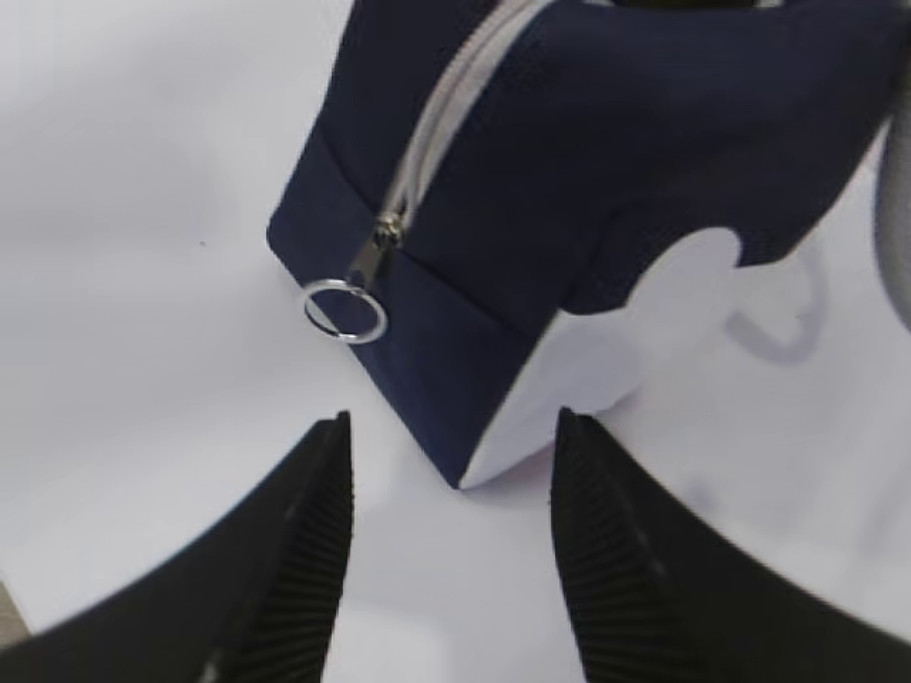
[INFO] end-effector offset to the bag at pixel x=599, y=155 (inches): 1.3 right, 1.7 up and 2.0 forward
